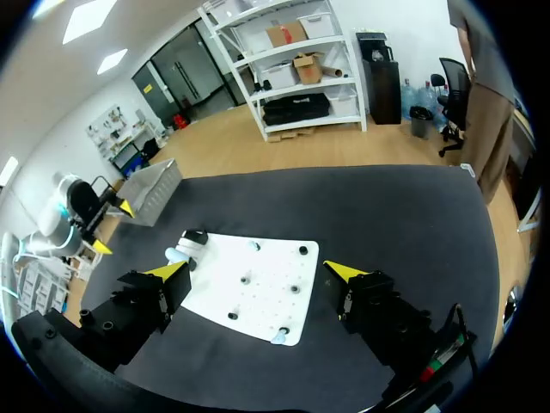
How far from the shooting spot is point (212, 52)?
2489 mm

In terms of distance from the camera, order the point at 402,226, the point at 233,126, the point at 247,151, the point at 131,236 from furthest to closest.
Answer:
1. the point at 233,126
2. the point at 247,151
3. the point at 131,236
4. the point at 402,226

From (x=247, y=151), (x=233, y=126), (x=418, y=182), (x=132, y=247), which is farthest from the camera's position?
(x=233, y=126)

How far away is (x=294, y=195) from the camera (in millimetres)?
357

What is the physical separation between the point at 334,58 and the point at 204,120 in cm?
319.2

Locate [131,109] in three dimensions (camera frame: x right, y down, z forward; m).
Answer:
(-3.167, -2.190, 3.089)

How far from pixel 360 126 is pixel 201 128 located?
301.9 centimetres

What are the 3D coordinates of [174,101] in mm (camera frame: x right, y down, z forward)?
(-2076, -2348, 3443)

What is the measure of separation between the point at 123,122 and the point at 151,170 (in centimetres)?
399.5

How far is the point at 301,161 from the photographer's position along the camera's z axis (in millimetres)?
1594

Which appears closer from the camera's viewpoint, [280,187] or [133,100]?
[280,187]

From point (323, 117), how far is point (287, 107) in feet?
1.28

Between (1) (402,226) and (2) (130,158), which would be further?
(2) (130,158)

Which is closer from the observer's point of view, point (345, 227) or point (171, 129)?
point (345, 227)

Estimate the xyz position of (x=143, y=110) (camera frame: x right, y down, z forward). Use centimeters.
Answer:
(-298.8, -225.1, 338.5)

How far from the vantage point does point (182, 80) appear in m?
3.02

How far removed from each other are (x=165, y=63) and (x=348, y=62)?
3.67m

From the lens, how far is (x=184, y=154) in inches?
109.37

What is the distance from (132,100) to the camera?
3076 mm

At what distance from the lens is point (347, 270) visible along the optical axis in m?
0.09

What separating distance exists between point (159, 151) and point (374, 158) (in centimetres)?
417.1

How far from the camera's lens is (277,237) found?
0.31 meters

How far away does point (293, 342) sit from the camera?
0.602 feet
